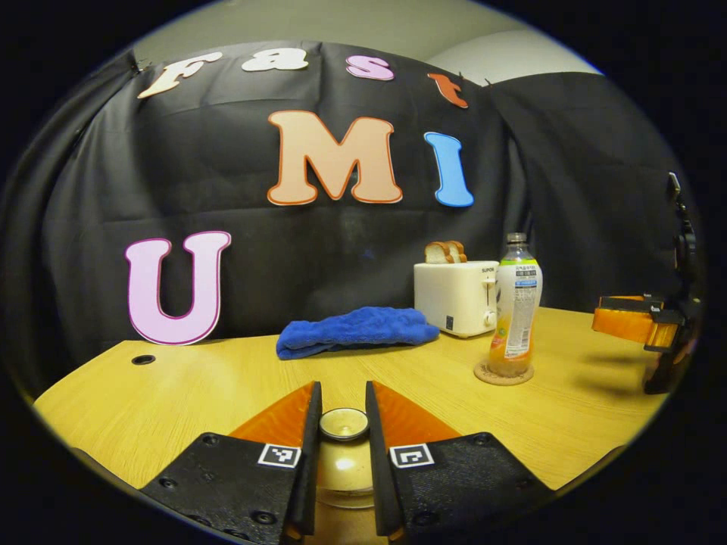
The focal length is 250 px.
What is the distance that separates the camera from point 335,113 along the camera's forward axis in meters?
0.597

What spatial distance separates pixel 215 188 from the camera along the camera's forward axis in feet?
1.607

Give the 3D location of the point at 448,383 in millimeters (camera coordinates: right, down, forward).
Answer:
(115, 164, 275)

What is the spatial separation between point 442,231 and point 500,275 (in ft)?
1.520

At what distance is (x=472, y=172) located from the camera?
29.04 inches

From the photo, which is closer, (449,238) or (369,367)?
(369,367)

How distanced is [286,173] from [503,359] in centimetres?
62.8

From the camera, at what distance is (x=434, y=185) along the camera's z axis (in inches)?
26.98

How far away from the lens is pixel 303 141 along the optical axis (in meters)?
0.559

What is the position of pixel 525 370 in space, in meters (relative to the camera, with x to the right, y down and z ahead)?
(0.221, 0.146, 0.248)

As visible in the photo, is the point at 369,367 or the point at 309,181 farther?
the point at 309,181

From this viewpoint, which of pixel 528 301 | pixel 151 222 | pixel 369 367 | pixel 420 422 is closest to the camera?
pixel 420 422

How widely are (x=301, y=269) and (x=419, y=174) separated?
1.558 feet

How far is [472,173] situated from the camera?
29.06 inches

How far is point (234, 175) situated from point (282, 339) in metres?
0.466

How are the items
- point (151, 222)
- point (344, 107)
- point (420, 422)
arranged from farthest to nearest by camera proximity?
1. point (344, 107)
2. point (151, 222)
3. point (420, 422)

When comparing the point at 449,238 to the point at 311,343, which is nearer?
the point at 311,343

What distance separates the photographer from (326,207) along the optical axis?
1.971ft

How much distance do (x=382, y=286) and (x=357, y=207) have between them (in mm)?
251

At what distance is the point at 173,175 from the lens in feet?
1.441

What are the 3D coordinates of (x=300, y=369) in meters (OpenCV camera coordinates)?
(-0.098, 0.175, 0.345)

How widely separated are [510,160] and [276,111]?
2.942 ft

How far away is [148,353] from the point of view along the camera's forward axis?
1.100ft
